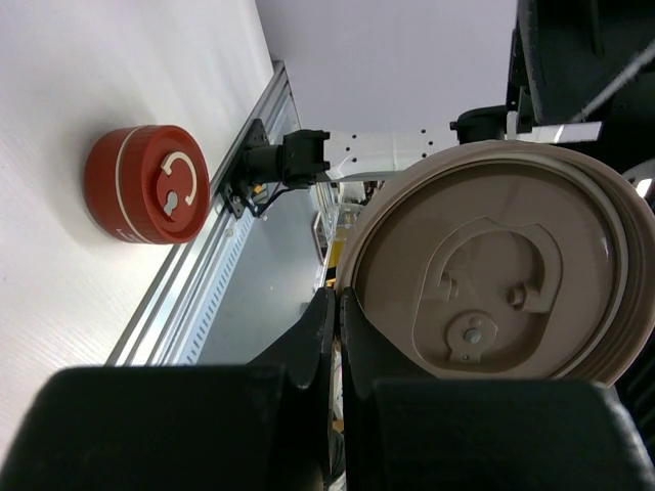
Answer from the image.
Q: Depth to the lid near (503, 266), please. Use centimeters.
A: Somewhere near 14.9 cm.
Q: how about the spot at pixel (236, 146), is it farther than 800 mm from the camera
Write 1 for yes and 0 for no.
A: 0
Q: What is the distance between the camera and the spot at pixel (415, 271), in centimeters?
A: I'd estimate 14.9 cm.
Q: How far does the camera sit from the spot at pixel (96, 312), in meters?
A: Depth: 0.370 m.
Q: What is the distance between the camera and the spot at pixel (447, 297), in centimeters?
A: Its depth is about 15.3 cm.
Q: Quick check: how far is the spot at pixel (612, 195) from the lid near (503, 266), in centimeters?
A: Roughly 4.3 cm in a straight line.
